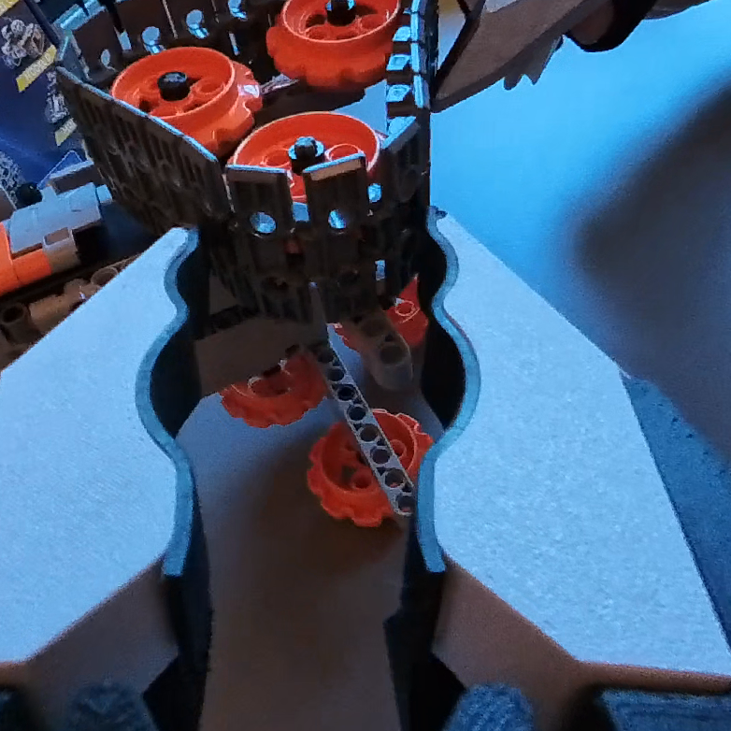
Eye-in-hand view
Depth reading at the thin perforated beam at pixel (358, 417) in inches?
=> The thin perforated beam at pixel (358, 417) lies at roughly 8.9 inches from the camera.
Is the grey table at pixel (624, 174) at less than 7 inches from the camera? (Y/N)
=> N.
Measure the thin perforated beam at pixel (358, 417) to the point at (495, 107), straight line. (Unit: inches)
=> The real-world distance between the thin perforated beam at pixel (358, 417) and the point at (495, 107) is approximately 8.5 inches.
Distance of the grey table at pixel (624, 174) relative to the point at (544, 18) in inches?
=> The distance of the point at (544, 18) from the grey table at pixel (624, 174) is about 4.9 inches.
